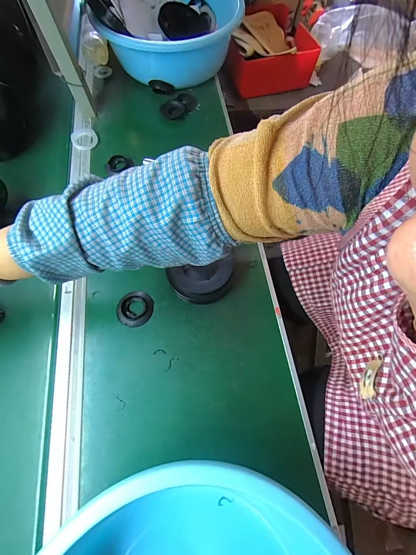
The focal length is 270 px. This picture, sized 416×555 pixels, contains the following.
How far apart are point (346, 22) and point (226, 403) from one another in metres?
1.175

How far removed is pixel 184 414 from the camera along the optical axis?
0.432 m

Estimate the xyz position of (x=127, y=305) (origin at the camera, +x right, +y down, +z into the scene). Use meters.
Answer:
(-0.138, 0.044, 0.480)

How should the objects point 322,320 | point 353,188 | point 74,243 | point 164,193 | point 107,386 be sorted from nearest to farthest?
point 353,188 < point 164,193 < point 74,243 < point 107,386 < point 322,320

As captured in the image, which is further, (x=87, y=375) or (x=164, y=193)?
(x=87, y=375)

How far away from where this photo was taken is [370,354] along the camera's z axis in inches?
11.65

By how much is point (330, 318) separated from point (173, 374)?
301mm

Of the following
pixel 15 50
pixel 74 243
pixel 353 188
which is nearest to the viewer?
pixel 353 188

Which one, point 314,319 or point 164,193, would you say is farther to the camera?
point 314,319

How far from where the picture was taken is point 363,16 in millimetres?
772

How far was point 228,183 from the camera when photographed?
0.221 metres

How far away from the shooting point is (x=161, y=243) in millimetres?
268

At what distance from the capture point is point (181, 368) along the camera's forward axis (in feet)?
1.490

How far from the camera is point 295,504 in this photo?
0.287 metres

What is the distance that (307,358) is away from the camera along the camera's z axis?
1051 mm

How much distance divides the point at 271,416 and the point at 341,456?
108 millimetres

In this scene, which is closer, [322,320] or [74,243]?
[74,243]

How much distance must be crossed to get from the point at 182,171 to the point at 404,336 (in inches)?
8.48

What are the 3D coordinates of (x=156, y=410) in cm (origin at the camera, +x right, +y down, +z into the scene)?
(-7.6, 19.7, 43.3)

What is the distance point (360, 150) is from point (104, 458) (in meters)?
0.480

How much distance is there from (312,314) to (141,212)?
386 millimetres

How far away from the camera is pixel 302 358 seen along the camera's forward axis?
41.50 inches

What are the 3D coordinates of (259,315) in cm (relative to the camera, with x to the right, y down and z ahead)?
(9.2, 6.2, 46.9)
